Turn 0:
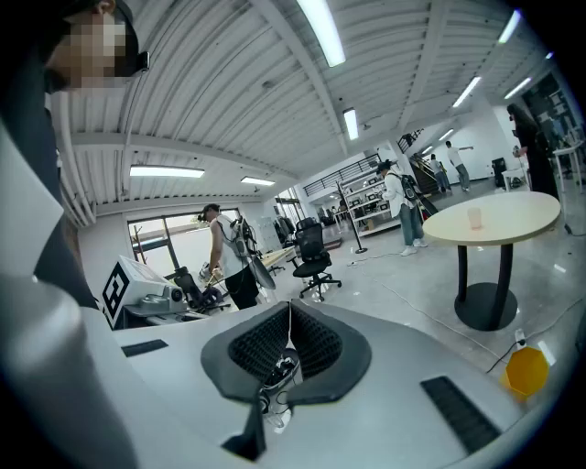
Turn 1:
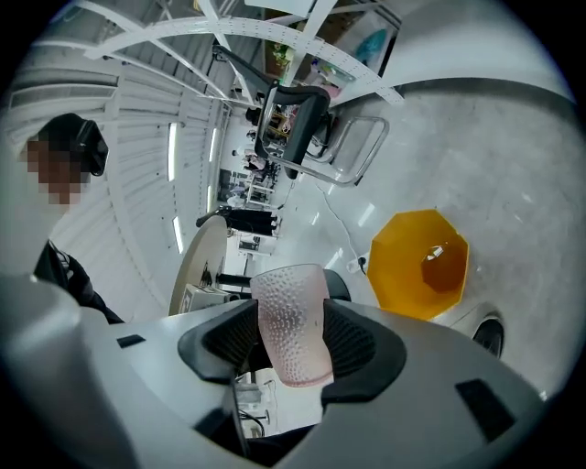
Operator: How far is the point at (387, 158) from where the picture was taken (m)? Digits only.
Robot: 0.59
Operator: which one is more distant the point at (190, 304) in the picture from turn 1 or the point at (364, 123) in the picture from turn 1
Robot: point at (364, 123) in the picture from turn 1
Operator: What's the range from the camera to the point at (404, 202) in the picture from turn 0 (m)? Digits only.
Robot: 1.77
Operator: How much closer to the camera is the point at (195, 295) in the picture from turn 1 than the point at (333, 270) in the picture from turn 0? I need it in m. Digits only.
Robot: 2.22
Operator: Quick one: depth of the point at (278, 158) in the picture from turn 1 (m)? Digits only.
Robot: 0.57
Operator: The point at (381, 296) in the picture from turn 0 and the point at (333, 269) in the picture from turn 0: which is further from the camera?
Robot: point at (333, 269) in the picture from turn 0
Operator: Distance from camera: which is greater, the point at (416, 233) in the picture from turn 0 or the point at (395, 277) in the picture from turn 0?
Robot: point at (416, 233) in the picture from turn 0
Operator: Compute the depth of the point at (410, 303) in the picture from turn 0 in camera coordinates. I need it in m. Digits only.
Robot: 0.97
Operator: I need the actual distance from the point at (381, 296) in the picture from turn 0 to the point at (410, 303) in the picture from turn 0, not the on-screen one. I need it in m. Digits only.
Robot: 0.34
